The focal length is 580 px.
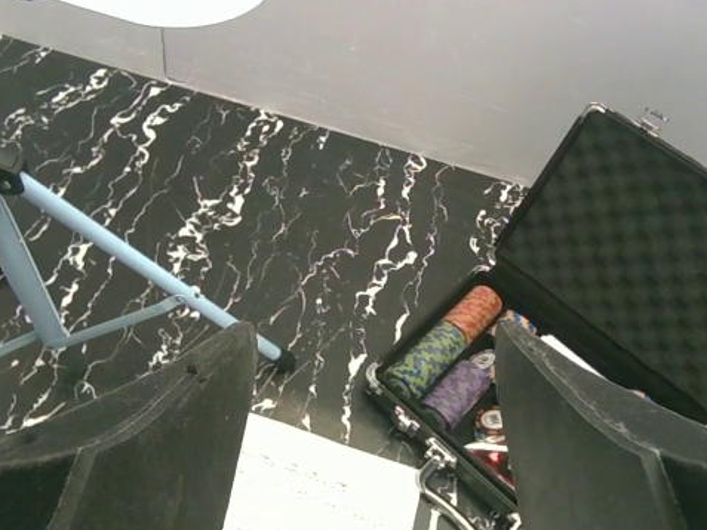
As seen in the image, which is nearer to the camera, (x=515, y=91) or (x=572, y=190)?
(x=572, y=190)

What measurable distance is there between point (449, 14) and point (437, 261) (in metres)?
0.289

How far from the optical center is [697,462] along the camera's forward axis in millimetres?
59

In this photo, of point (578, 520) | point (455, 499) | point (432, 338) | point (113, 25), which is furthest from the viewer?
point (113, 25)

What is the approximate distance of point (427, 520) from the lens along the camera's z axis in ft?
1.705

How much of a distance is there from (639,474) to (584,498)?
21 millimetres

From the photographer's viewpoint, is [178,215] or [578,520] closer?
[578,520]

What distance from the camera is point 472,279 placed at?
65.7cm

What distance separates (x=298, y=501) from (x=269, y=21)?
559 mm

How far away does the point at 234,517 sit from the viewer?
499mm

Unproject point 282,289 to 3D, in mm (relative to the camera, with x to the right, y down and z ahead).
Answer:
(-78, 27, 649)

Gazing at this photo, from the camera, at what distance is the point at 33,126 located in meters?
0.738

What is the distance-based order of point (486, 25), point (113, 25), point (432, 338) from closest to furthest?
1. point (432, 338)
2. point (486, 25)
3. point (113, 25)

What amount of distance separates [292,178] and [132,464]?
690 mm

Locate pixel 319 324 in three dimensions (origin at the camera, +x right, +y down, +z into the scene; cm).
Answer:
(-3.6, 6.4, 62.8)

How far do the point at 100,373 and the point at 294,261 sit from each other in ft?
0.765

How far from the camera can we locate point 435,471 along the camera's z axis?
0.544 m

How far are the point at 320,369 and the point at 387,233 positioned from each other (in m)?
0.206

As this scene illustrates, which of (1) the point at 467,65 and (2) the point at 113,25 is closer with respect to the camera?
(1) the point at 467,65

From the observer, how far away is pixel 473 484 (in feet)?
1.724

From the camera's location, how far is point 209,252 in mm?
664

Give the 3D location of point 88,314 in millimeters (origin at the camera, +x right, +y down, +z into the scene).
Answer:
(-267, 50, 596)

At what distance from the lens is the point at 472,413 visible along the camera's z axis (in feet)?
1.863
